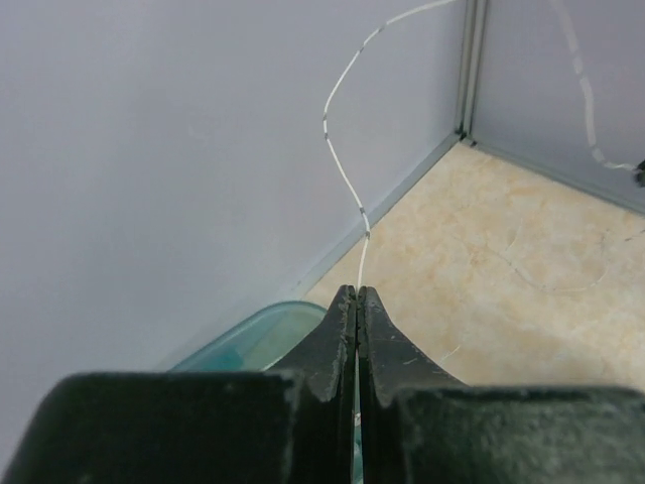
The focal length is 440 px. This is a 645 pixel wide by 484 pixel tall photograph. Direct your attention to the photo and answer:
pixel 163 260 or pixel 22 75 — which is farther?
pixel 163 260

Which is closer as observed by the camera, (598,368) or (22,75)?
(22,75)

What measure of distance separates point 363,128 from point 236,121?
240 mm

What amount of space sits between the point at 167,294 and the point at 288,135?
9.48 inches

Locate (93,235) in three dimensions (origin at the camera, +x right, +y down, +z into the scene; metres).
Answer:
(-0.212, -0.006, 0.423)

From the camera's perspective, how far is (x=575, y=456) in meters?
0.030

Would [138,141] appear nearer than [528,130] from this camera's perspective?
Yes

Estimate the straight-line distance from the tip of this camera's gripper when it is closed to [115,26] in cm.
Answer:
32.9

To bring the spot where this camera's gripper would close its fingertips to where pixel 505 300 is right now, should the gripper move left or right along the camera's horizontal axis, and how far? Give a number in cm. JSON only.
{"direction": "right", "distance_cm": 25.6}

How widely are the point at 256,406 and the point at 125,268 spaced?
47.5 centimetres

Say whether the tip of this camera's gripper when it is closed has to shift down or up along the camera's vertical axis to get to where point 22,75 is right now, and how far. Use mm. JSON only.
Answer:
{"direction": "up", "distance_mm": 138}

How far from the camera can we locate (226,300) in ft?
1.997

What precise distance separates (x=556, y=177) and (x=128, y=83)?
704 millimetres

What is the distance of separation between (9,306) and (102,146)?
0.159m

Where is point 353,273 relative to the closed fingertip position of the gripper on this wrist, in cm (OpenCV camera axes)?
(3.8, 3.1, 54.4)

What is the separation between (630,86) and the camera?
633 millimetres

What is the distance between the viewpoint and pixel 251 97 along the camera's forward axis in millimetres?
482

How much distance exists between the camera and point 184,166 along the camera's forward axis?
1.511 ft

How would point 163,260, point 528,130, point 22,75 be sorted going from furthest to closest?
1. point 528,130
2. point 163,260
3. point 22,75

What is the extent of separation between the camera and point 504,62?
0.756 meters

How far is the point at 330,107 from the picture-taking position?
584 mm

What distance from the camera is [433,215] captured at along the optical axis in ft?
2.436

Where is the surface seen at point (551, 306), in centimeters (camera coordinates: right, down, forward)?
(33.1, 9.2, 59.9)

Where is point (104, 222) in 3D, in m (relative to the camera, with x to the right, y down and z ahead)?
(-0.203, -0.018, 0.425)

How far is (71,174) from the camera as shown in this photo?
1.255ft

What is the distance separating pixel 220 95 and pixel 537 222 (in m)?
0.536

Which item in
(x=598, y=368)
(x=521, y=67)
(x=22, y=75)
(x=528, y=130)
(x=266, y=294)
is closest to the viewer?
(x=22, y=75)
